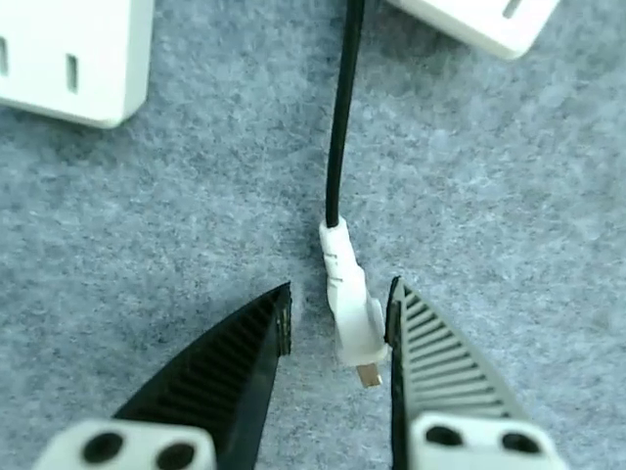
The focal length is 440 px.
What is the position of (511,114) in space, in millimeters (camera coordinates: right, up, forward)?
(48, 30, 108)

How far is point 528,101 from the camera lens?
107mm

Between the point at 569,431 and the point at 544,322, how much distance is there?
0.214 feet

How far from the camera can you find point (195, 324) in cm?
14.0

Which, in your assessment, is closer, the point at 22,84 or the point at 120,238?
the point at 22,84

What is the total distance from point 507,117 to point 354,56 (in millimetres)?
41

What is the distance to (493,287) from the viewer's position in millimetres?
137

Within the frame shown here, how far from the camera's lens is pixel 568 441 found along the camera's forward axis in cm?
18.1

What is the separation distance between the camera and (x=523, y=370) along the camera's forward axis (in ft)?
0.518

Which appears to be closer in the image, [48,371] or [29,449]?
[48,371]

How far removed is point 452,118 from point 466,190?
0.81 inches

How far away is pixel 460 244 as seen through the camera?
12.8 cm

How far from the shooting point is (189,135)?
108mm

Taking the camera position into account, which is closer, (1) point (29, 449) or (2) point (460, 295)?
(2) point (460, 295)

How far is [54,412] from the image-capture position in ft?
0.520

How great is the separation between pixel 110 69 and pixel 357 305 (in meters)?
0.083

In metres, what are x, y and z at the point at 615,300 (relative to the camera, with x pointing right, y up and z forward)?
(0.097, -0.020, 0.142)

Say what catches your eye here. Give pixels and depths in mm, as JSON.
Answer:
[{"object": "white two-prong plug", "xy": [350, 304], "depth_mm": 124}]
